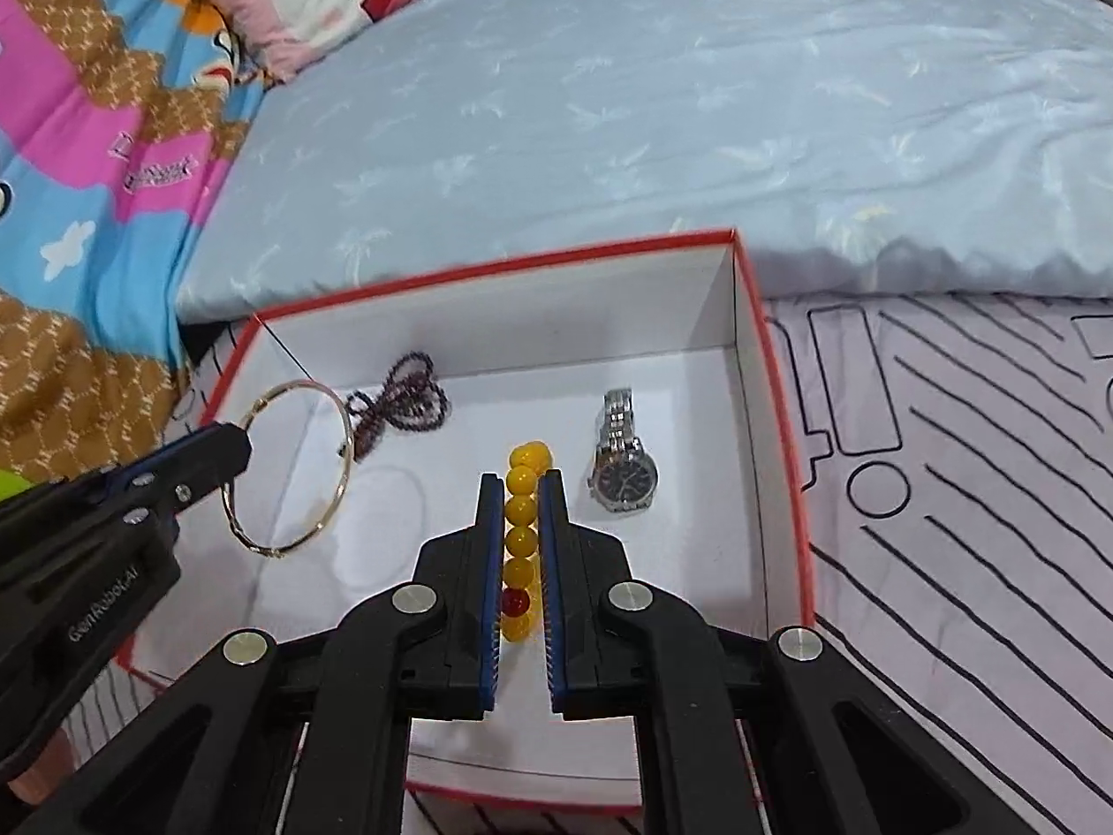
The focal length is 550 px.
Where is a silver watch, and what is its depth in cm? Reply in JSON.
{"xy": [622, 452], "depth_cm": 18.9}
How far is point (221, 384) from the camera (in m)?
0.23
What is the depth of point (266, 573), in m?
0.23
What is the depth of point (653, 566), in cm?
18.3
